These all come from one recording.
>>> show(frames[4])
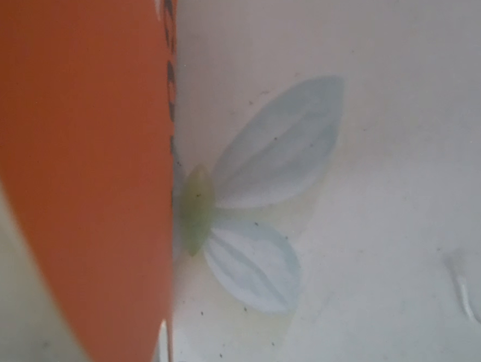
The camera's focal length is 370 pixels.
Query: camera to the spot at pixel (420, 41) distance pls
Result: around 15.4 cm
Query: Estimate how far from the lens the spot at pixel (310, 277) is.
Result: around 15.3 cm
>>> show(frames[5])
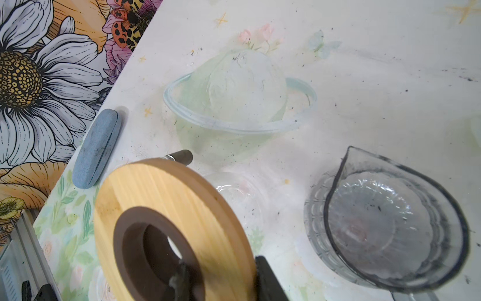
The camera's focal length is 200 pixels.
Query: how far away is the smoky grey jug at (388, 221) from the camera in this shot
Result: around 21.7 cm
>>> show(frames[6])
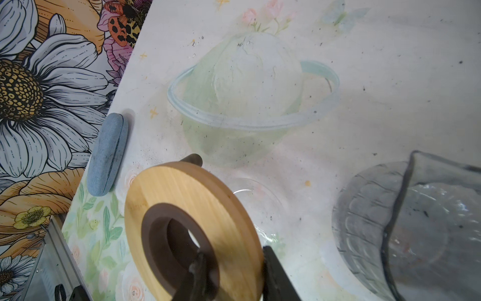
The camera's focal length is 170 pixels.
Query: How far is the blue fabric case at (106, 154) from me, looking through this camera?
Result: around 32.1 cm
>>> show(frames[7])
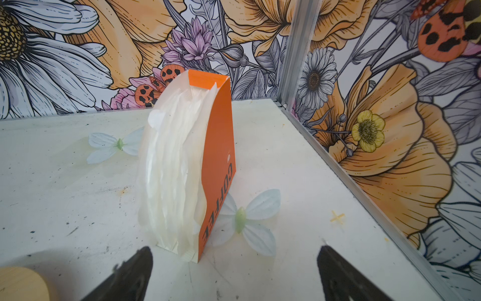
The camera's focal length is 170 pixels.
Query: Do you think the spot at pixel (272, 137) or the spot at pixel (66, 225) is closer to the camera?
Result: the spot at pixel (66, 225)
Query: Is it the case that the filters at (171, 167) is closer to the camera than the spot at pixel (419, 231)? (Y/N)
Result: Y
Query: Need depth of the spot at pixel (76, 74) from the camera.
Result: around 34.1 cm
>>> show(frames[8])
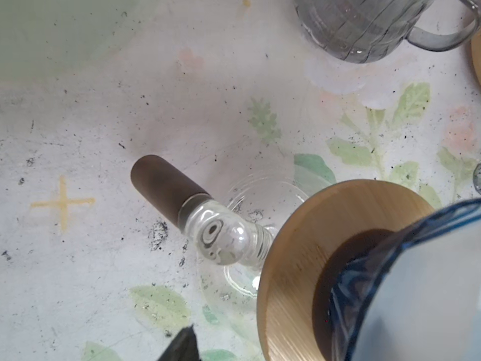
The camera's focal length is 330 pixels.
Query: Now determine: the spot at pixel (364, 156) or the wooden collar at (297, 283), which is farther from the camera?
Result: the spot at pixel (364, 156)
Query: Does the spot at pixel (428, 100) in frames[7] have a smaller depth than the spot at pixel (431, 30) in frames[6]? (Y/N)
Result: N
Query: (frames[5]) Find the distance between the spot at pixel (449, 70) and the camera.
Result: around 23.6 cm
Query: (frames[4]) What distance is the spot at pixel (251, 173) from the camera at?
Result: around 14.6 cm
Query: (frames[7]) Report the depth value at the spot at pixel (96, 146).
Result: around 28.5 cm
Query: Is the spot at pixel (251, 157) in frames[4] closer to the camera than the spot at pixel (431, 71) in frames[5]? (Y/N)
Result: Y
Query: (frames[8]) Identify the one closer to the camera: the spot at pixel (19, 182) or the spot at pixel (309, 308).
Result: the spot at pixel (309, 308)
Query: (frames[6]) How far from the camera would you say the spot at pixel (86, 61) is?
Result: around 38.1 cm
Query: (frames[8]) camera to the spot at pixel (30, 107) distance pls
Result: around 22.2 cm
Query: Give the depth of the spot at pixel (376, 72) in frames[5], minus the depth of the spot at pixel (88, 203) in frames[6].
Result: -12.6 cm
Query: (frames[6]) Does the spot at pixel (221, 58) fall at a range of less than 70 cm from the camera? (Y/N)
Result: Y
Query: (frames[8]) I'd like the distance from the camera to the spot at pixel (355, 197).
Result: around 13.9 cm
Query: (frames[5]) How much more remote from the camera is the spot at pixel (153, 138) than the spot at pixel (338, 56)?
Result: around 7.7 cm
